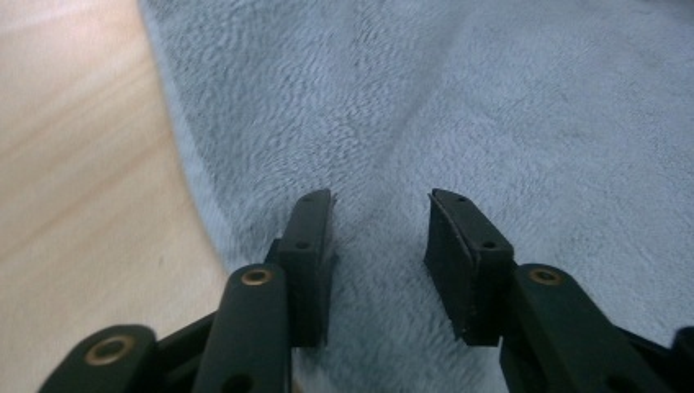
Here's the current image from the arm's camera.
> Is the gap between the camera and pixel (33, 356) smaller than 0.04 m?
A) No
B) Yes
A
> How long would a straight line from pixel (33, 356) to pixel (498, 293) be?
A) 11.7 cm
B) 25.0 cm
A
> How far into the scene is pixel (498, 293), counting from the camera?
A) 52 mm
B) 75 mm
B
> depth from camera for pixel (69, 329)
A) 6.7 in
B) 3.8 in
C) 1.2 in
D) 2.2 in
B
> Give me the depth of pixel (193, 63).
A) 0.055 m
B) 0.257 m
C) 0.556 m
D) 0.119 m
D
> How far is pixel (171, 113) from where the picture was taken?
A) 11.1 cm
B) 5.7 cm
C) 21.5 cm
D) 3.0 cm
A
